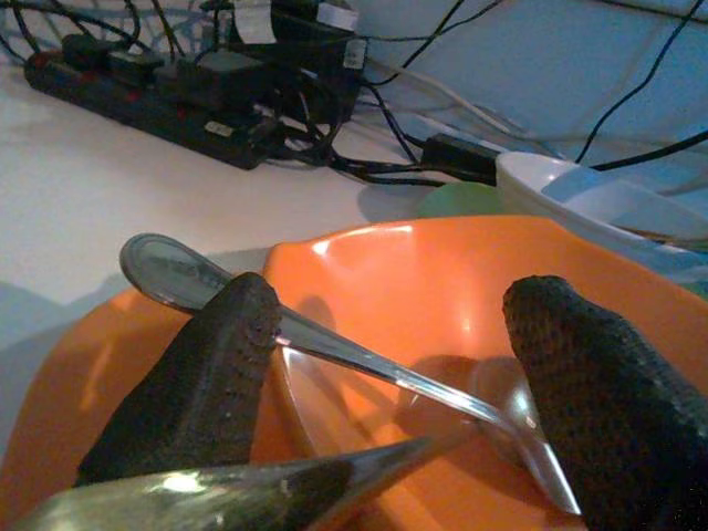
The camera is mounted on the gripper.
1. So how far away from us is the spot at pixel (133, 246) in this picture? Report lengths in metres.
0.12 m.
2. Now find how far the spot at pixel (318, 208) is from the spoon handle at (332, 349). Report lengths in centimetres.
25 cm.
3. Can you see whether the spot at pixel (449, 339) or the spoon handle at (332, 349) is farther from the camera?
The spot at pixel (449, 339).
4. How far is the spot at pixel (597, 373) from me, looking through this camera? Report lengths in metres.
0.07 m.
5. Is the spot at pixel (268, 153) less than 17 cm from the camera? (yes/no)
No.
